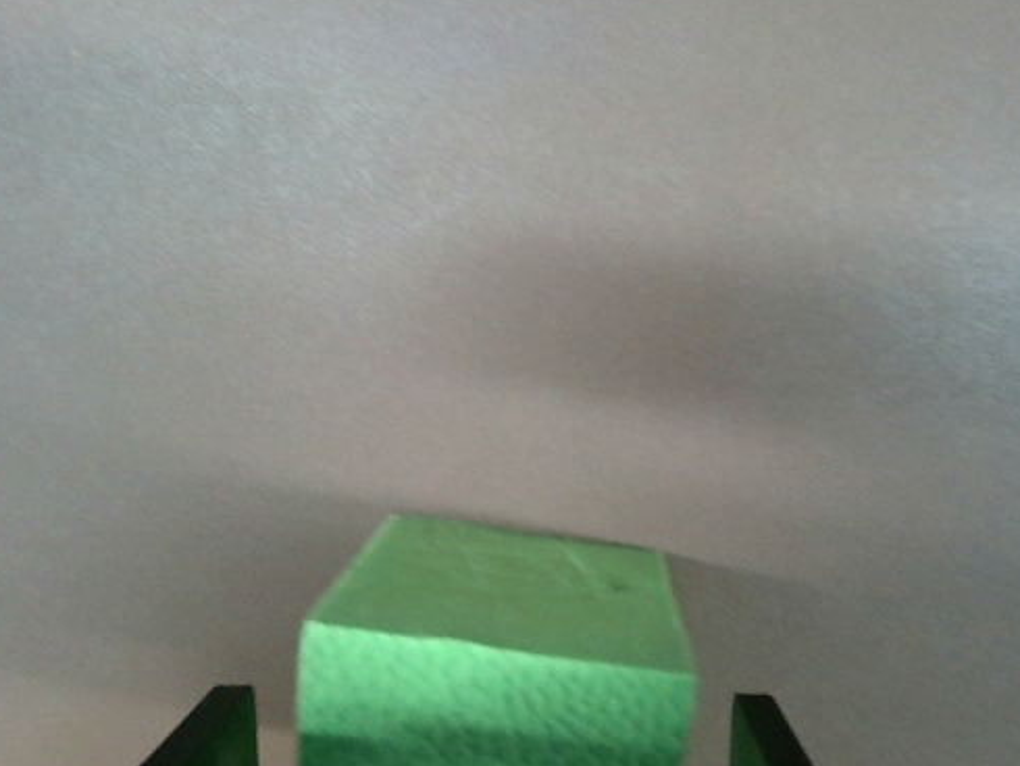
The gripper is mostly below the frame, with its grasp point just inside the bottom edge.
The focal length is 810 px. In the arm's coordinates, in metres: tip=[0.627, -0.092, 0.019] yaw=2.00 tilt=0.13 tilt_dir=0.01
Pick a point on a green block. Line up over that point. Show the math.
Green block: pixel (490, 733)
Spot straight below the gripper: (494, 734)
Gap right in the picture: about 0.005 m
Gap up in the picture: about 0.022 m
Picture right, in the arm's axes = (cos(yaw), sin(yaw)) = (cos(2.00), sin(2.00)) = (-0.416, 0.909)
Picture up, in the arm's axes = (-sin(yaw), cos(yaw)) = (-0.909, -0.416)
Move = gap right * picture right + gap up * picture up = 0.005 * (-0.416, 0.909) + 0.022 * (-0.909, -0.416) = (-0.022, -0.005) m
New position = tip + move = (0.627, -0.092) + (-0.022, -0.005) = (0.605, -0.097) m
Length of the move = sqrt((-0.022)^2 + (-0.005)^2) = 0.023 m
Lined up already (within 0.02 m)? 0.023 >= 0.02, so no
